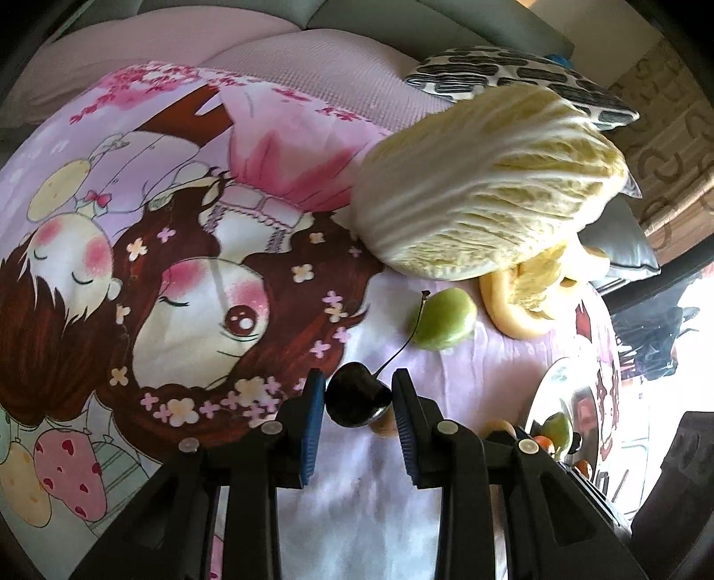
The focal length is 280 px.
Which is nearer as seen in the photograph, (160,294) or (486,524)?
(486,524)

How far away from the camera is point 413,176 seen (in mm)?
126

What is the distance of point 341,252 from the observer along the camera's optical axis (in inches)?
7.45

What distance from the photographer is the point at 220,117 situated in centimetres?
18.7

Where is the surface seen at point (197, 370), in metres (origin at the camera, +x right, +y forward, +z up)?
(-0.086, 0.129, -0.035)

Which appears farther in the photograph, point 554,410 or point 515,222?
point 554,410

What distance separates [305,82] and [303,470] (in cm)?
40.5

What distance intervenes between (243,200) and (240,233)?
27mm

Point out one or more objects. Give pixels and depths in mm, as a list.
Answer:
- bed (469, 357): 206 mm
- bananas (513, 312): 213 mm

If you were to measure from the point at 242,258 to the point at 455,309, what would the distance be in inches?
5.60

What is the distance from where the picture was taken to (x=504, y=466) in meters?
0.063

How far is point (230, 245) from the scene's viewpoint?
156mm

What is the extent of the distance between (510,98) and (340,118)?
22.5cm

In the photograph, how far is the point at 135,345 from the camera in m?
0.116

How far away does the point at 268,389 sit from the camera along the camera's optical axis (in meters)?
0.142

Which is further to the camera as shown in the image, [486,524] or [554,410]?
[554,410]

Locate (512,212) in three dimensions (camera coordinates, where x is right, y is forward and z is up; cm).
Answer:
(7.3, 10.7, 4.4)

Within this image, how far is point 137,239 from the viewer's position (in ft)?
0.413
